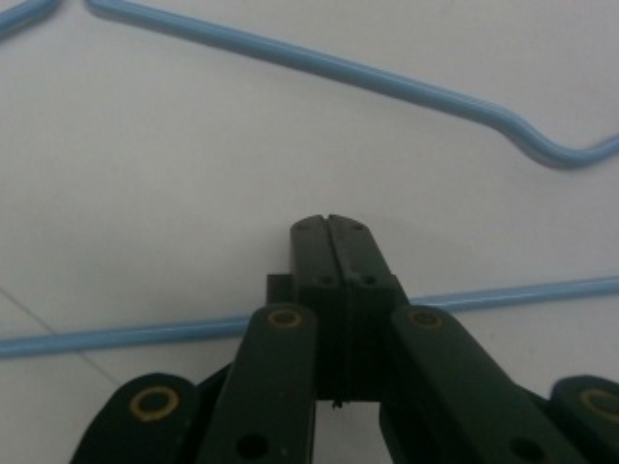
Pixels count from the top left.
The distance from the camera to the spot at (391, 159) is 12.0cm.
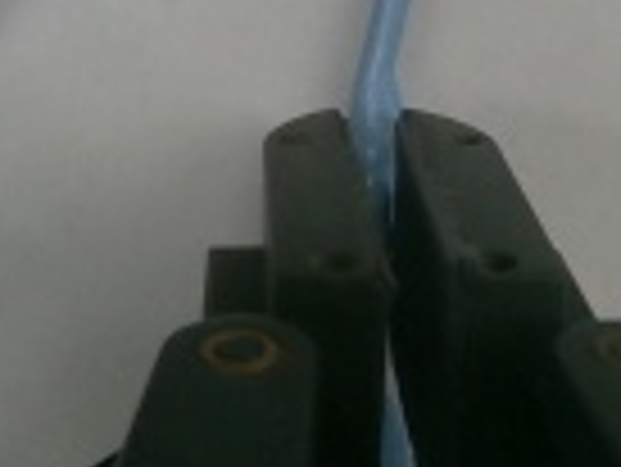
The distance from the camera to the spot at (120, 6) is 11.7cm.
